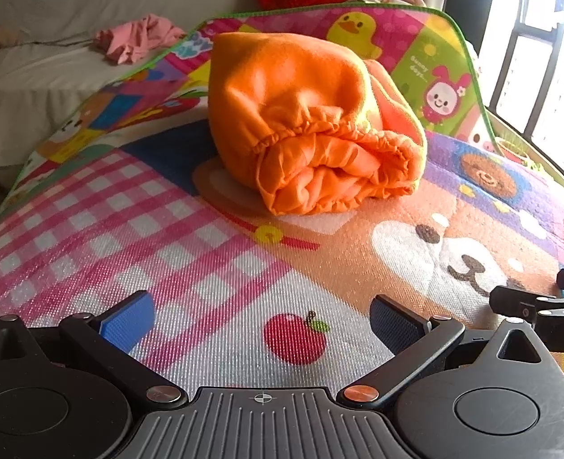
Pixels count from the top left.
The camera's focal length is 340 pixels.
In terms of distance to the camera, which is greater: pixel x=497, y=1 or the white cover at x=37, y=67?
pixel x=497, y=1
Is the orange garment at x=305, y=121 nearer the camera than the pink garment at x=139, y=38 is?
yes
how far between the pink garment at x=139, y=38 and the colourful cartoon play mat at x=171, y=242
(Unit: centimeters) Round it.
89
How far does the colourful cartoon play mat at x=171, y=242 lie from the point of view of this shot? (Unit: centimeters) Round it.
18
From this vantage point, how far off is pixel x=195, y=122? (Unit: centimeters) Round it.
31
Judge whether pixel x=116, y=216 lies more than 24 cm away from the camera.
no
